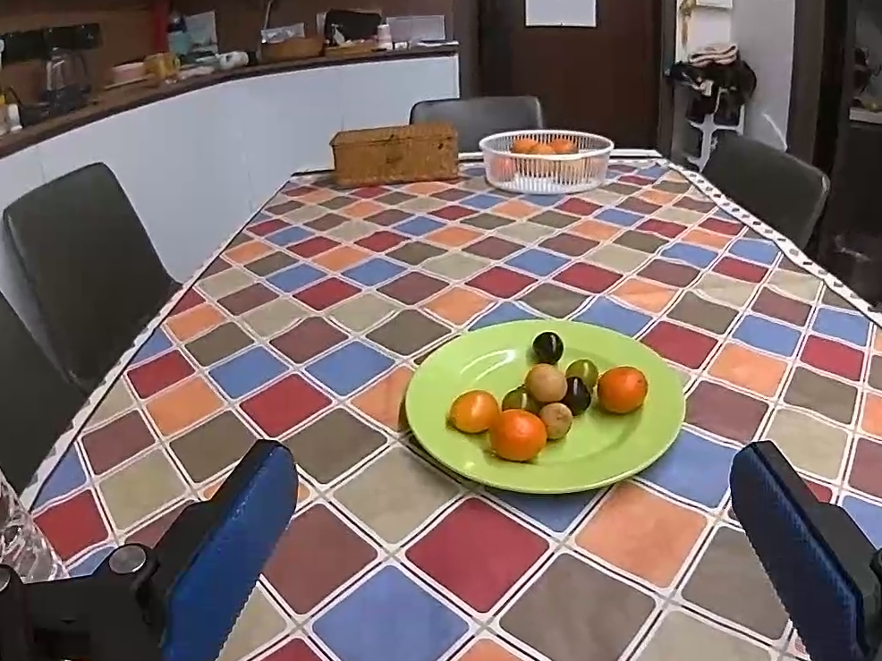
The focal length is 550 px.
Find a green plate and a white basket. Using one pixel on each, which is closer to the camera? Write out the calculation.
Green plate: at (610, 453), depth ~ 37.6 cm
White basket: at (545, 172), depth ~ 95.2 cm
Depths: 37.6 < 95.2
Answer: green plate
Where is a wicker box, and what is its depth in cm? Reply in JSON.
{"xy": [393, 156], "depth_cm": 105.0}
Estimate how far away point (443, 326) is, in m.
0.57
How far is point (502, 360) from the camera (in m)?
0.49
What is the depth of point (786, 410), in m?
0.42
